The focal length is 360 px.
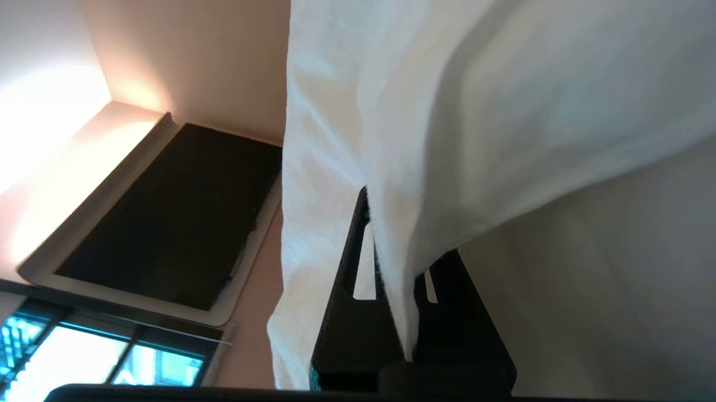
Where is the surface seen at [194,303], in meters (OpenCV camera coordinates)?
(-0.778, 0.466, 1.725)

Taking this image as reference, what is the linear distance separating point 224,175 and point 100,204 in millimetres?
629

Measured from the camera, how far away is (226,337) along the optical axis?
5.503 ft

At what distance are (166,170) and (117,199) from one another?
290mm

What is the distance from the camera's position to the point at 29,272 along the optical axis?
5.190ft

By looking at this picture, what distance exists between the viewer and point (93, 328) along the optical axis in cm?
169.8

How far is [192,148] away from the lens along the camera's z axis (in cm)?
218.3

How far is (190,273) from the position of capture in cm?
179.3

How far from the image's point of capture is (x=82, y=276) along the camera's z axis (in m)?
1.645

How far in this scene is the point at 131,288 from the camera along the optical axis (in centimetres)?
168.1

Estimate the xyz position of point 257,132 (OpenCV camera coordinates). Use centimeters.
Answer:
(-64.4, -47.4, 233.6)

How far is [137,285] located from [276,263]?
0.657m

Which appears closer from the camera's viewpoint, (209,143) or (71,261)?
(71,261)

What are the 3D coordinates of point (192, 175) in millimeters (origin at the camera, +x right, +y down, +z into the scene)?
(-946, -176, 2080)

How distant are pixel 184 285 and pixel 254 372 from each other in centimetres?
53.8

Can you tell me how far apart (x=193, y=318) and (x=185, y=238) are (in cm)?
41.7

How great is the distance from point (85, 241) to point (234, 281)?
0.717 meters

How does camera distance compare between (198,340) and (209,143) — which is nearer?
(198,340)

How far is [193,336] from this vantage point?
5.515 feet

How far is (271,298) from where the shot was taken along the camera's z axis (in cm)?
185.4
